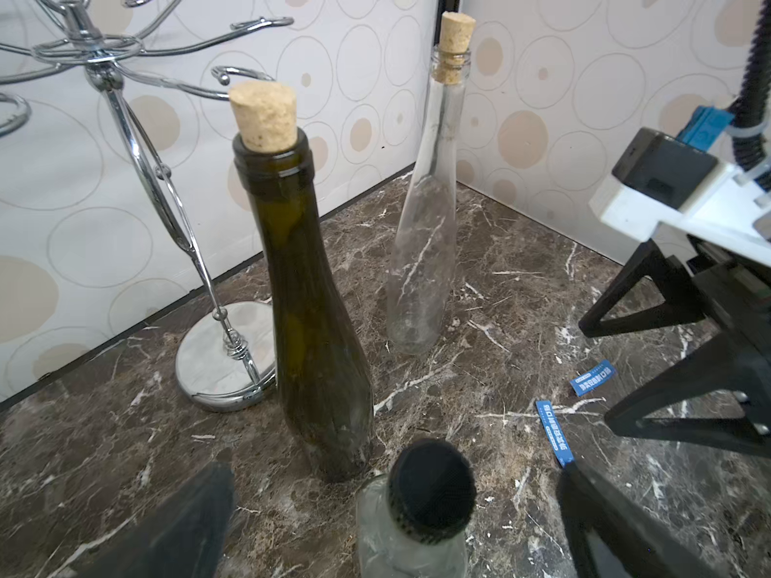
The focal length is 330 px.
* **jaw tips to the corked green bottle at [325, 389] forward along the gripper's pointing direction (inches):** 4.1
* **the corked green bottle at [325, 389] left/right of gripper:** left
* **vertical error from the gripper's centerline to the cork at [263, 102], wrist view (inches; use signs: + is up):** +3.6
